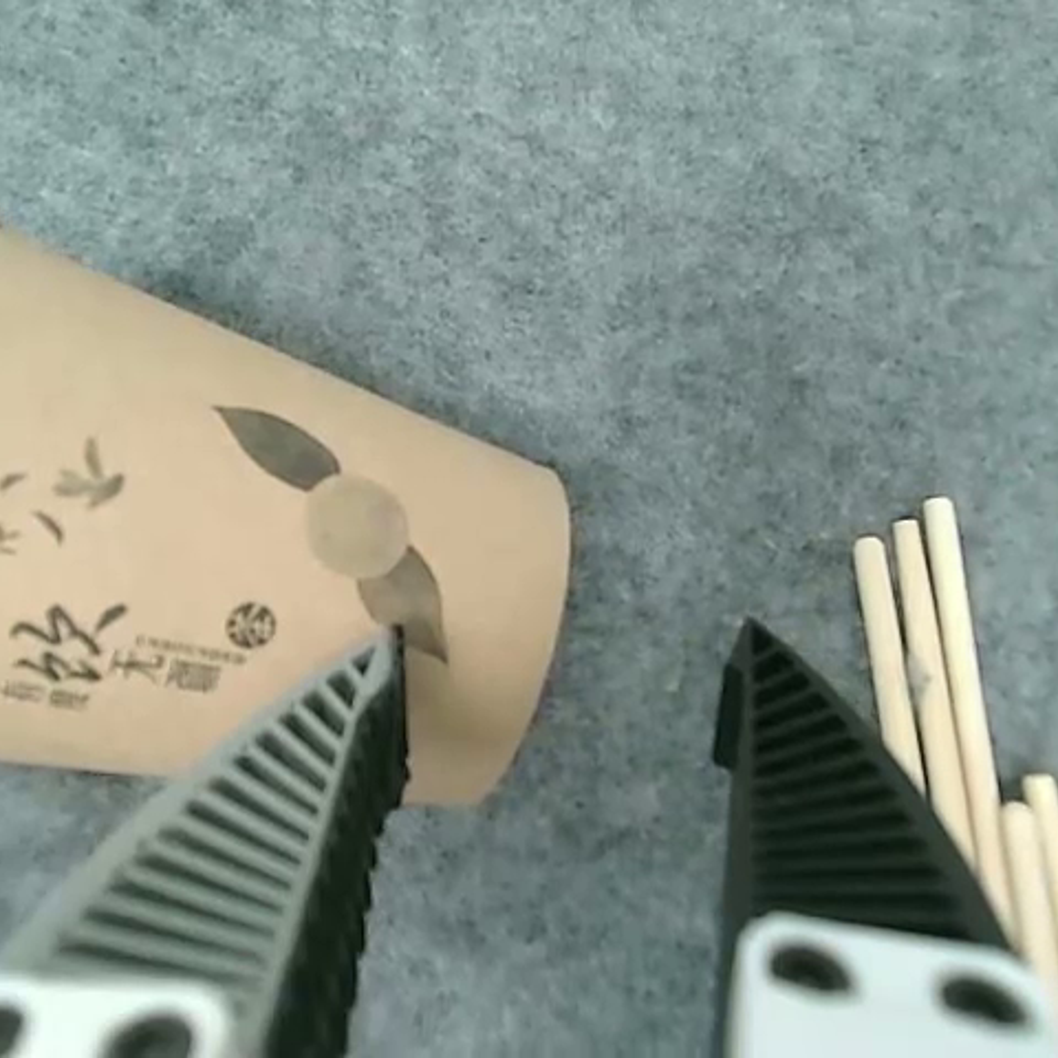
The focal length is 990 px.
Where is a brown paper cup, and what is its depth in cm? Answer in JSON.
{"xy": [106, 519], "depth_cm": 12.1}
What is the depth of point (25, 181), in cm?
19.0
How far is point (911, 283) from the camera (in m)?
0.21
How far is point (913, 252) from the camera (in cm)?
21.6
